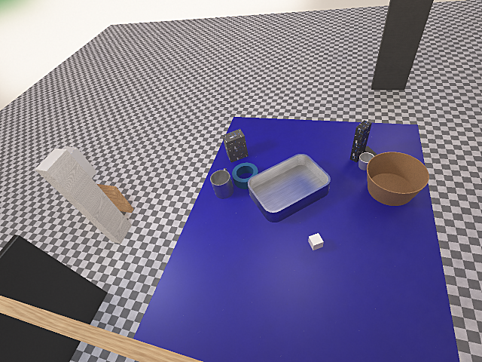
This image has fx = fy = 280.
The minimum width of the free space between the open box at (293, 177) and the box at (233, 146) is 18.4 centimetres.
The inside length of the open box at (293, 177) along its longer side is 28.0 centimetres.
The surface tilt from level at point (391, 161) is 79 deg.
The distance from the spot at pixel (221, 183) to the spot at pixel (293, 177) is 31.9 centimetres.
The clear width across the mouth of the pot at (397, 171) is 19.9 centimetres.
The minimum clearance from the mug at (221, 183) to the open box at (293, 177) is 7.2 centimetres.
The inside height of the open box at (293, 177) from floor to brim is 6.3 centimetres.
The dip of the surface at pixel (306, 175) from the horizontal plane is 0 deg.
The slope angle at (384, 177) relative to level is 1 deg.
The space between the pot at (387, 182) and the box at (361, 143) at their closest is 7.7 centimetres.
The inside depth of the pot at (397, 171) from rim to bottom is 10.0 centimetres.
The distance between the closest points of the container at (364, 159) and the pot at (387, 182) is 2.4 centimetres.
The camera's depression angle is 49 deg.
